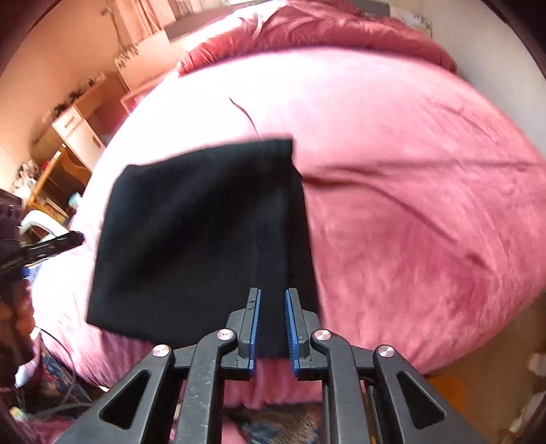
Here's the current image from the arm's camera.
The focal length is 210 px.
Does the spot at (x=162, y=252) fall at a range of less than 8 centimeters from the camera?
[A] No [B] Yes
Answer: A
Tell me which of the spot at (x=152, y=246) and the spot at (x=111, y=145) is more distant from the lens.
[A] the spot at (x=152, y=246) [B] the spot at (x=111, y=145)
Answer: B
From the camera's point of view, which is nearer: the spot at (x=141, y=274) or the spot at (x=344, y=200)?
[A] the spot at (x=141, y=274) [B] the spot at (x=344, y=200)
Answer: A
